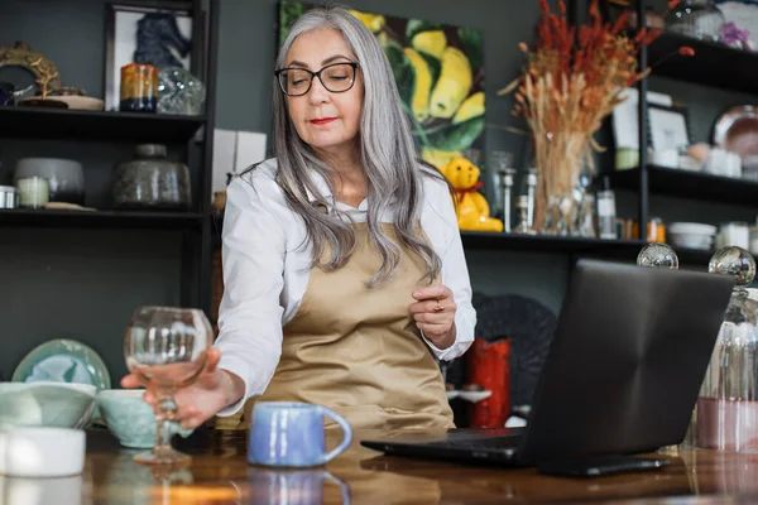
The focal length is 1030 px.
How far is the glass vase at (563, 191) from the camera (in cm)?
382.4
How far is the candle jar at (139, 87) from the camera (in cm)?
314.3
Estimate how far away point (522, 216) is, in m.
3.764
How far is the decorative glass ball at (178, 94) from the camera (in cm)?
321.9
